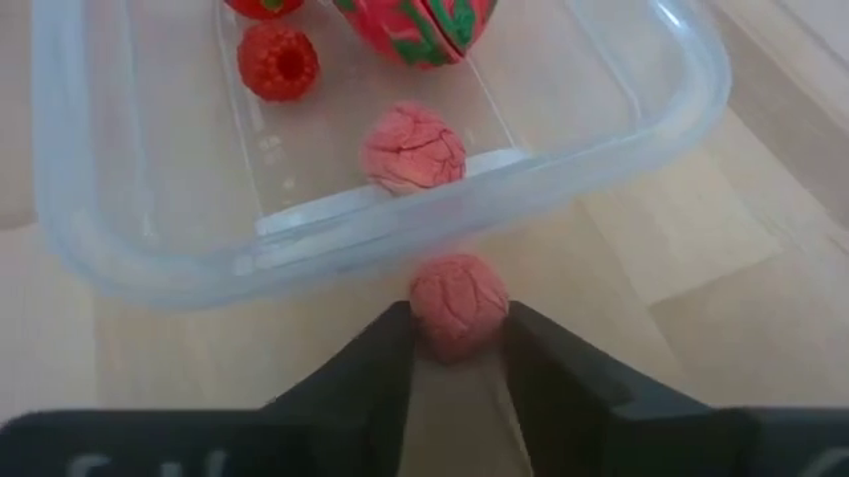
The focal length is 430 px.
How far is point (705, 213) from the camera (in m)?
0.127
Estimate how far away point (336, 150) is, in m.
0.135
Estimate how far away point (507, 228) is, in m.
0.125
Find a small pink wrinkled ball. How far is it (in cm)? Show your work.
Location: (457, 304)
Edge pixels: (440, 256), (479, 349)
Size in the image = sqrt((479 - 440)**2 + (349 - 256)**2) = 101 px
Physical size ~ 2.3 cm
Depth = focal length * physical size / size in the image = 430 * 2.3 / 101 = 9.8 cm
